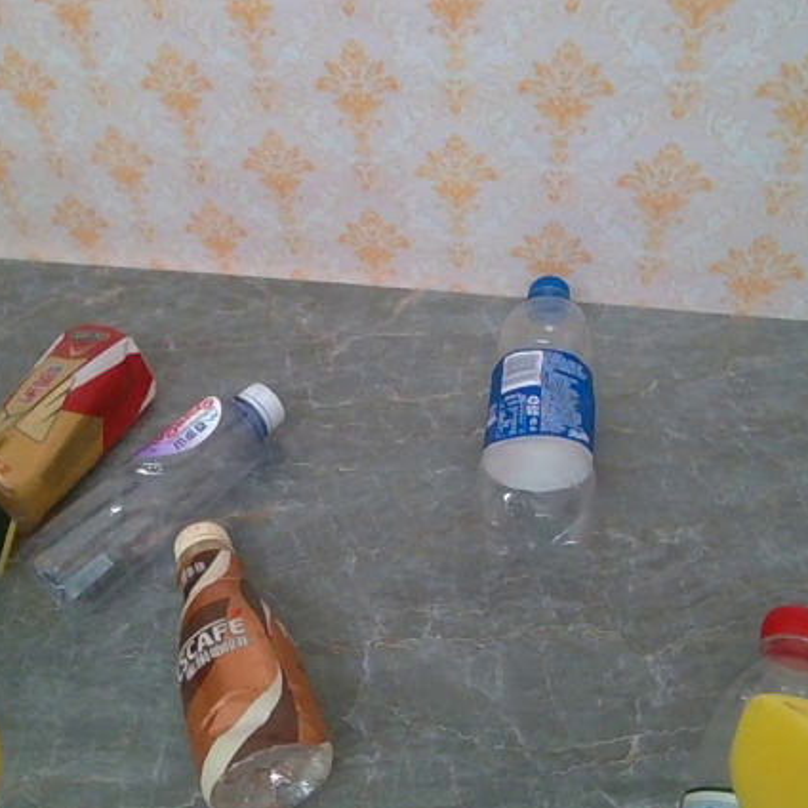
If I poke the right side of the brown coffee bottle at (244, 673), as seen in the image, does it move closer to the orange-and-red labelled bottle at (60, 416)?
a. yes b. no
a
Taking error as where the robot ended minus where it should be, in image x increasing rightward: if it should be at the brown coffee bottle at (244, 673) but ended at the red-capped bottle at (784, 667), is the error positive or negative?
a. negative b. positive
b
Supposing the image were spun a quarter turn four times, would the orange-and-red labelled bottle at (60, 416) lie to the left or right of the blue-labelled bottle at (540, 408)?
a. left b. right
a
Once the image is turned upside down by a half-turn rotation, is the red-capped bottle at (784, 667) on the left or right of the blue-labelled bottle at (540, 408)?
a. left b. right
a
